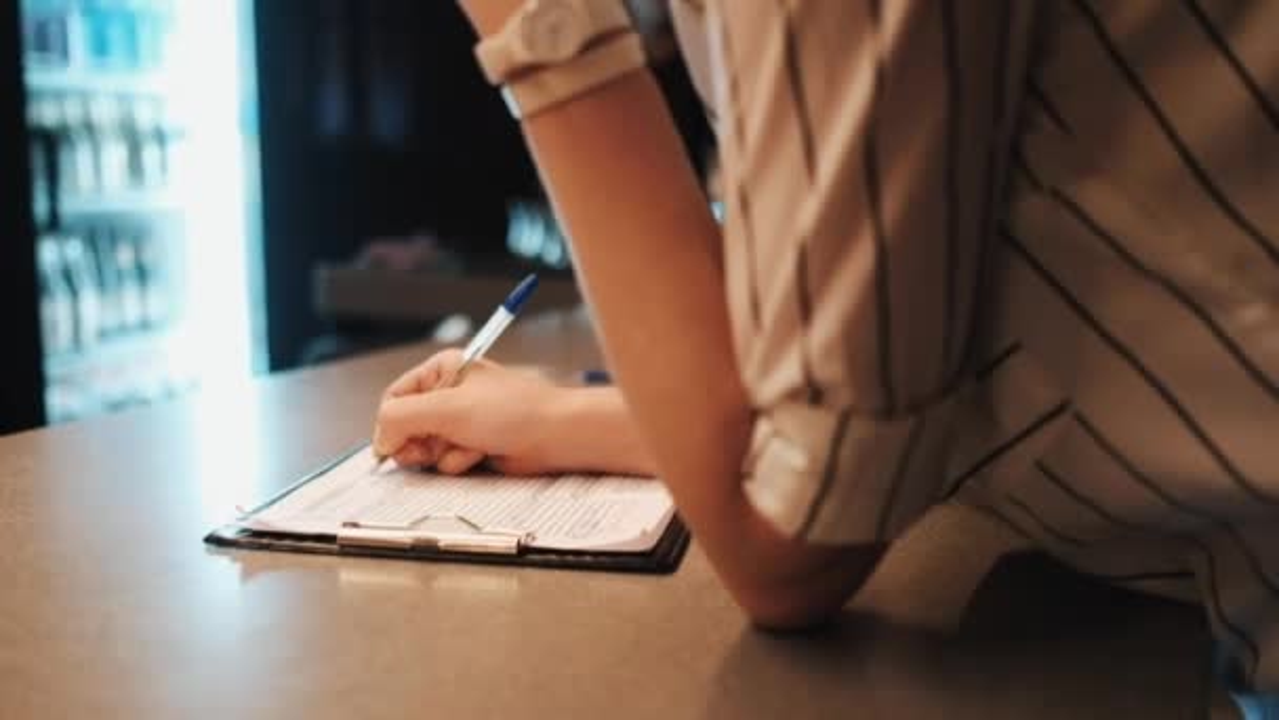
(1) How much does the clipboard clip at pixel (432, 537) measure along its longest side? Tell me briefly.
Solution: Roughly 3.5 inches at its longest.
(2) For this photo, is the clipboard at pixel (449, 542) or the pen at pixel (482, 340) closer to the camera? Answer in a sentence.
Solution: The clipboard is closer to the camera.
(3) How much jaw opening does the pen at pixel (482, 340) require? Tell me briefly.
Solution: Best guess: 0.4 inches.
(4) What's the distance to the paper form at pixel (478, 504) from the camera position? Answer in a sentence.
Solution: Its depth is about 33.0 inches.
(5) Give me the range from the camera to the clipboard clip at pixel (432, 537). Answer in a sentence.
Solution: It's about 30.8 inches away.
